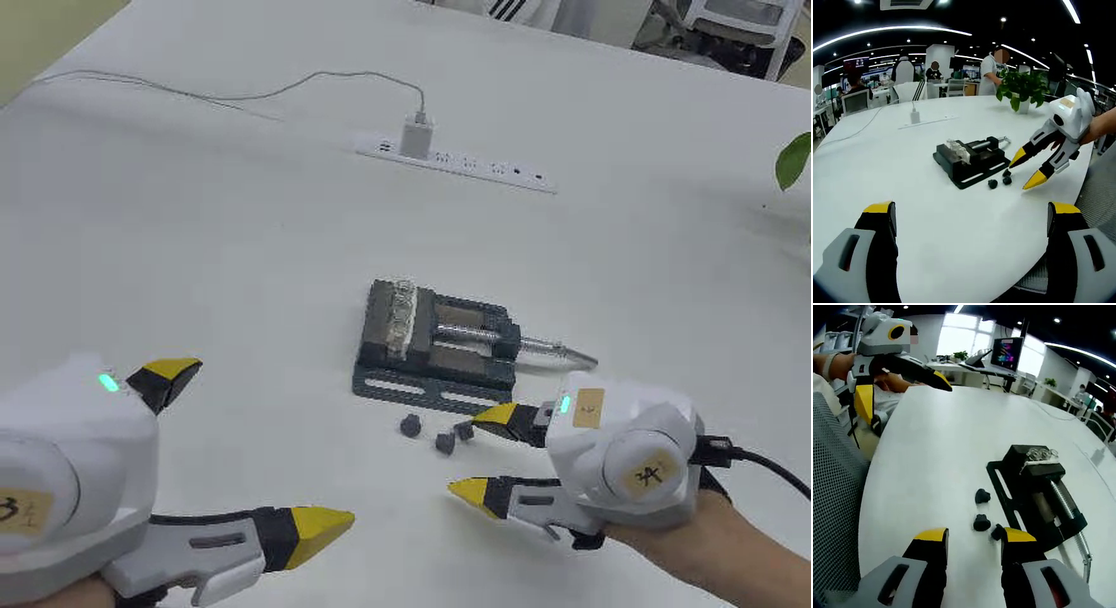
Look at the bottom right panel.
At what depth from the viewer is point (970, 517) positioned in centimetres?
14.2

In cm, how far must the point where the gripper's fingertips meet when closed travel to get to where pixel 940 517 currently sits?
4.2

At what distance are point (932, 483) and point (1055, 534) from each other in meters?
0.166

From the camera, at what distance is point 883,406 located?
676mm

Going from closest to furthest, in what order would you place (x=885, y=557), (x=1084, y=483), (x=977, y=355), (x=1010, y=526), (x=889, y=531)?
(x=885, y=557)
(x=889, y=531)
(x=1010, y=526)
(x=1084, y=483)
(x=977, y=355)

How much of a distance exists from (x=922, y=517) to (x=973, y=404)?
1.176ft

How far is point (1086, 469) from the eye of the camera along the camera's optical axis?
0.857 feet

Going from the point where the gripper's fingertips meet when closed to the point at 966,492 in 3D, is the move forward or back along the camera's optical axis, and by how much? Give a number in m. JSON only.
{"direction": "forward", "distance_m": 0.046}

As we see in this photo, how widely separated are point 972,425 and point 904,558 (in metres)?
0.277

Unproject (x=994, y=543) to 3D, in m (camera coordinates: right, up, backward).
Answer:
(0.031, -0.094, -0.120)

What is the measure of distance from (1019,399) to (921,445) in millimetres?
579

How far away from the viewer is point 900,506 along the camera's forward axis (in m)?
0.137

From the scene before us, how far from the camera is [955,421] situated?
29.7 centimetres

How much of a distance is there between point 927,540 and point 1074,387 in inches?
236.85

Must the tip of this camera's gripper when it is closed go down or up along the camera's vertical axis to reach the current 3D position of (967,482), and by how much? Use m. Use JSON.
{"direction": "up", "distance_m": 0.035}

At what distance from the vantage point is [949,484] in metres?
0.171

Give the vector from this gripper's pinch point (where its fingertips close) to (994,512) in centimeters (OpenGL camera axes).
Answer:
(2.4, 0.2, -3.0)

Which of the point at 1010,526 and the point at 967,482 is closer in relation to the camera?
the point at 1010,526

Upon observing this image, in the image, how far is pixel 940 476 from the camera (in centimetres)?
17.9

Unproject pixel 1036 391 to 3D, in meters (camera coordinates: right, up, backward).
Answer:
(2.147, 2.018, -3.308)

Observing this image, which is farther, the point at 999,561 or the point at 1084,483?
the point at 1084,483

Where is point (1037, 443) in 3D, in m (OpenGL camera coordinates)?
(0.179, 0.034, -0.293)

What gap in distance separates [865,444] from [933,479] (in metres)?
1.286

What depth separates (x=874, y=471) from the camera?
165mm

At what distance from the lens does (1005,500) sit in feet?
0.522

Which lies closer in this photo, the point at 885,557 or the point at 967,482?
the point at 885,557

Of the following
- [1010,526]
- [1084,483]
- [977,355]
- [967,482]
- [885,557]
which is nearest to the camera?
[885,557]
